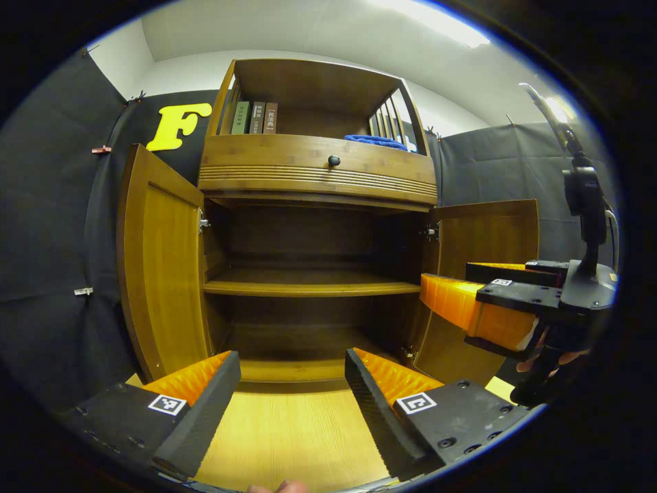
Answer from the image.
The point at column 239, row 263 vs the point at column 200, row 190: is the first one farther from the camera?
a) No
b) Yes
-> b)
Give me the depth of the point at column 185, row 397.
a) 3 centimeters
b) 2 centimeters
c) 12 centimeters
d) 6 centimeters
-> d)
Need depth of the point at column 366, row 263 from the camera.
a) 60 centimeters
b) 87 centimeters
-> b)
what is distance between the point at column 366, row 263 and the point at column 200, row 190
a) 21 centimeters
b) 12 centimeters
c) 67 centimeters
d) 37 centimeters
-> c)
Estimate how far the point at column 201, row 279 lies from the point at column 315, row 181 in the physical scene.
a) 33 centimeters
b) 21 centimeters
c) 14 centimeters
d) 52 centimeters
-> a)
